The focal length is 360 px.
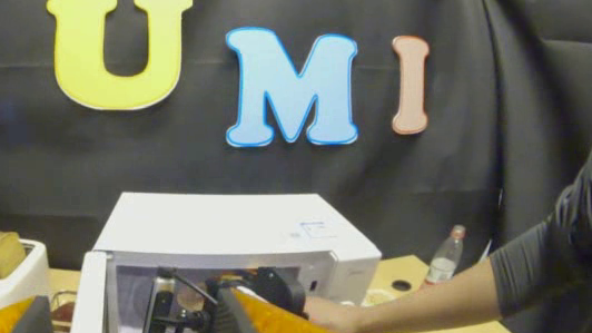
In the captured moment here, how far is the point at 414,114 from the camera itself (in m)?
1.09

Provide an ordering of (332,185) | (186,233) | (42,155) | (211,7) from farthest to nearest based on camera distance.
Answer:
(332,185) → (211,7) → (42,155) → (186,233)

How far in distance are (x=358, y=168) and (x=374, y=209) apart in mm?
161

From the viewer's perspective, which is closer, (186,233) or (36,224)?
(186,233)

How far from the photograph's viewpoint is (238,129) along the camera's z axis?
86.8cm

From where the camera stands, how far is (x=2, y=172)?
0.61 metres

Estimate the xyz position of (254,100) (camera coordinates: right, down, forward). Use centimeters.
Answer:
(-10.0, -18.3, 87.0)

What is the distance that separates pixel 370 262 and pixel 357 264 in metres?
0.02

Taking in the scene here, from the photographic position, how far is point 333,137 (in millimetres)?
983

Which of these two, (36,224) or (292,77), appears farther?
(292,77)

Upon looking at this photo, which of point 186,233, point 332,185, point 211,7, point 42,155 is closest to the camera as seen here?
point 186,233

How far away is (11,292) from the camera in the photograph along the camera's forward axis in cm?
38.7

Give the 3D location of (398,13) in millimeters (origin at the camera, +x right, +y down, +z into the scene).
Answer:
(376, -504, 1008)

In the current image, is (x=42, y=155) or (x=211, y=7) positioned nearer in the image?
(x=42, y=155)

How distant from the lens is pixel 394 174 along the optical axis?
109.3 centimetres

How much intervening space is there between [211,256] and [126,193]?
0.33m

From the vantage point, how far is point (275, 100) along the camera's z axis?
89.2cm

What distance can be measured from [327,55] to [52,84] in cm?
71.3

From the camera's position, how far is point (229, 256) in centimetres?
49.1

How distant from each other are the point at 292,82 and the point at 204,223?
49.2cm

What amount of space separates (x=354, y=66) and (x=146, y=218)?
72.7 cm

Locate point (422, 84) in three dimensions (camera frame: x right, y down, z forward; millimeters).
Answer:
(434, -273, 1082)

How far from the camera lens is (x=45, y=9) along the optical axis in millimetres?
603
